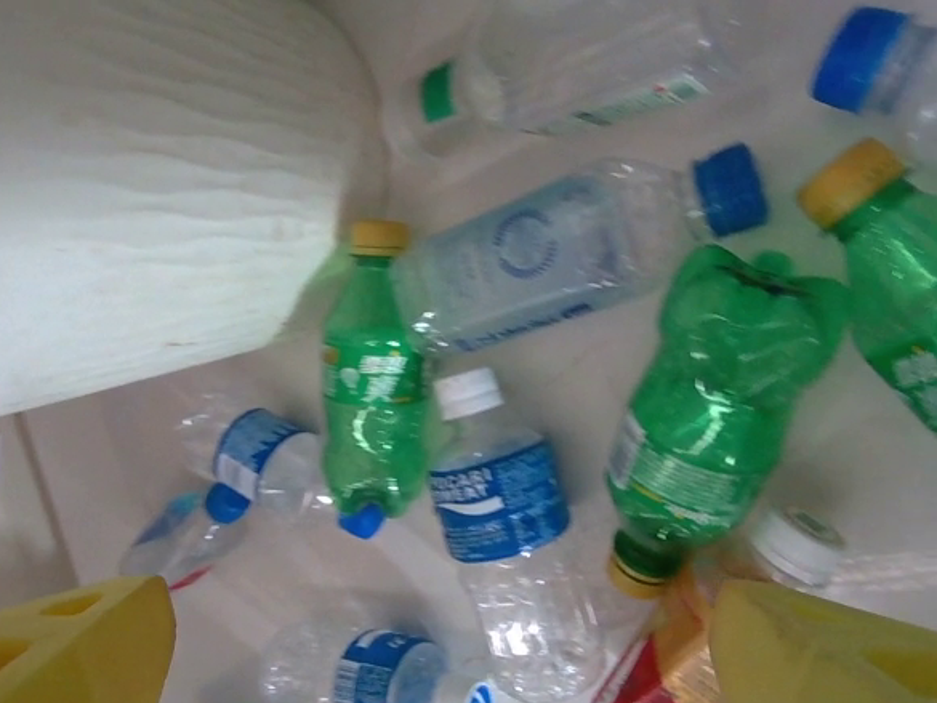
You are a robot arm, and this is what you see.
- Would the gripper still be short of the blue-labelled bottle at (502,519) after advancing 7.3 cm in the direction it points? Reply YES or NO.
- YES
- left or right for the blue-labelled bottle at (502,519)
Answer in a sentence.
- The blue-labelled bottle at (502,519) is positioned to the gripper's right.
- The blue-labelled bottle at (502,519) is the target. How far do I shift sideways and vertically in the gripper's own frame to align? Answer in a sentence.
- In gripper coordinates, pointing the fingers straight at the blue-labelled bottle at (502,519) calls for a shift of 2.8 cm right and 11.3 cm down.
